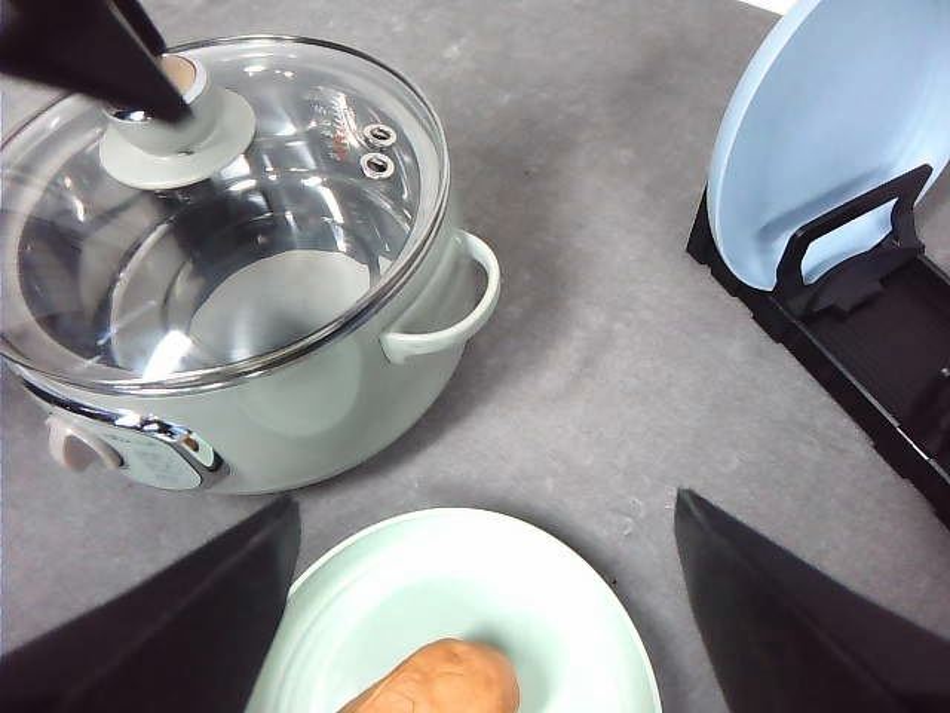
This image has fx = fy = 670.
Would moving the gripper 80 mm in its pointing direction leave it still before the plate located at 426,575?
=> yes
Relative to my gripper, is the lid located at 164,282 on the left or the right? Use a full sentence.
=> For alignment with the lid located at 164,282, the direction of travel is left.
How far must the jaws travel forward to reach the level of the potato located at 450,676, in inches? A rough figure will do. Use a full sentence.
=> The approach depth from the fingertips to the potato located at 450,676 is about 5 in.
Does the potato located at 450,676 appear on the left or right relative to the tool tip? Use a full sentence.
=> In this image, the potato located at 450,676 sits on the gripper's left.
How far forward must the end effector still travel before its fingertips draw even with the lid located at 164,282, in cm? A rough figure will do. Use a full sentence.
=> Only counting the approach direction, the lid located at 164,282 is forward of the fingertip plane by 31 cm.
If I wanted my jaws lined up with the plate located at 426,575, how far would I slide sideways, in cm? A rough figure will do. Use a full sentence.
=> The lateral move that lines the hand up with the plate located at 426,575 is 3 cm to the left.
